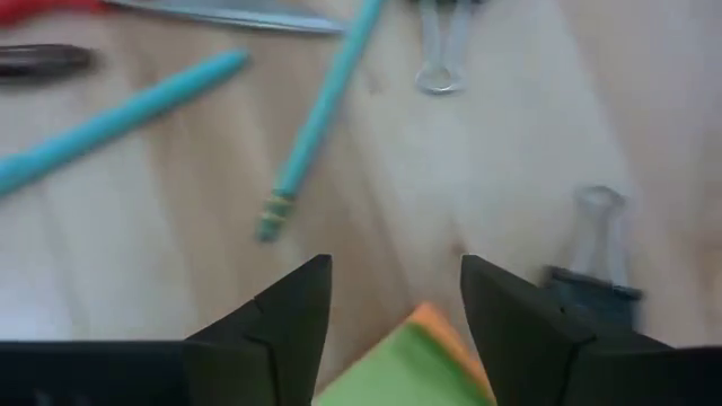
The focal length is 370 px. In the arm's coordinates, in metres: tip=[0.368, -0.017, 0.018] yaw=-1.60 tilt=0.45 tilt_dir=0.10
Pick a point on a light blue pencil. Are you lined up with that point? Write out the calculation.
Light blue pencil: at (26, 165)
Spot straight below the gripper: (394, 260)
Error right in the image ≈ -0.142 m
Error up in the image ≈ 0.036 m
Image right, in the arm's axes = (cos(yaw), sin(yaw)) = (cos(-1.60), sin(-1.60)) = (-0.029, -1.000)
Image up, in the arm's axes = (-sin(yaw), cos(yaw)) = (1.000, -0.029)
Move = error right × image right + error up × image up = -0.142 × (-0.029, -1.000) + 0.036 × (1.000, -0.029) = (0.040, 0.141) m
New position = tip + move = (0.368, -0.017) + (0.040, 0.141) = (0.408, 0.124) m
Length of the move = √(0.040² + 0.141²) = 0.147 m
Lined up (within 0.02 m)? 0.147 ≥ 0.02, so no
